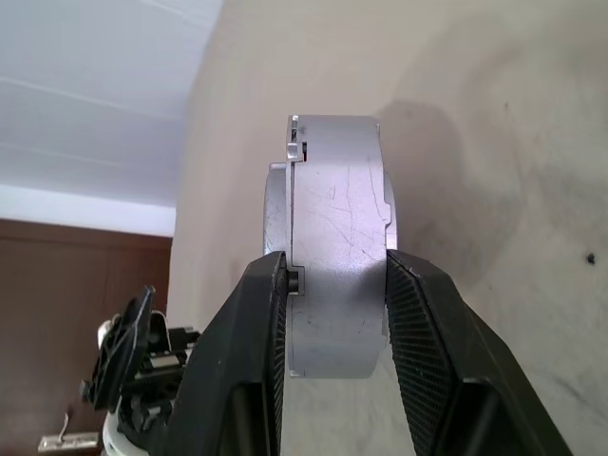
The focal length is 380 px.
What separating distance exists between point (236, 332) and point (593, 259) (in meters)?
0.09

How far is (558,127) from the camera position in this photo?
10.6 cm

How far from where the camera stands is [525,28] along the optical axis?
0.12 m

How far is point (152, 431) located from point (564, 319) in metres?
0.23

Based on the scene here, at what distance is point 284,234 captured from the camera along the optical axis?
0.10 meters

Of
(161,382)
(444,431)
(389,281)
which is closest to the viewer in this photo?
(444,431)

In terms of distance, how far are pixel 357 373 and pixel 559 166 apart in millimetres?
82

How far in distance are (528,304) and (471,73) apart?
0.08 meters

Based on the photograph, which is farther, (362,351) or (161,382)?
(161,382)

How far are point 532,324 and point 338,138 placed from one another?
7.7 cm

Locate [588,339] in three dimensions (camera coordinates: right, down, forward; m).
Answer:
(0.073, 0.028, 0.093)

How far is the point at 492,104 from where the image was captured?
12.6 cm

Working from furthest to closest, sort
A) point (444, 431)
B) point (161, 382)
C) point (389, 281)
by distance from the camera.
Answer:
point (161, 382) > point (389, 281) > point (444, 431)

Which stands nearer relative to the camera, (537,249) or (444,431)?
(444,431)

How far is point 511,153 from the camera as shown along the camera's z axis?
0.388ft

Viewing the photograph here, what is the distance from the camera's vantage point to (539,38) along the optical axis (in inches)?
4.47

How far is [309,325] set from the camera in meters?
0.10

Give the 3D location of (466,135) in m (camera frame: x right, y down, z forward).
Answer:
(0.061, -0.034, 0.135)

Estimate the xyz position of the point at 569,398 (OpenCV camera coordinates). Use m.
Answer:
(0.069, 0.044, 0.095)

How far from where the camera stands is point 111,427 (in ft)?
0.76

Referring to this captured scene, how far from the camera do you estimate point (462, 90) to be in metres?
0.14

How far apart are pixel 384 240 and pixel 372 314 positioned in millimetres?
20

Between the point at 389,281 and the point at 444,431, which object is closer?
the point at 444,431
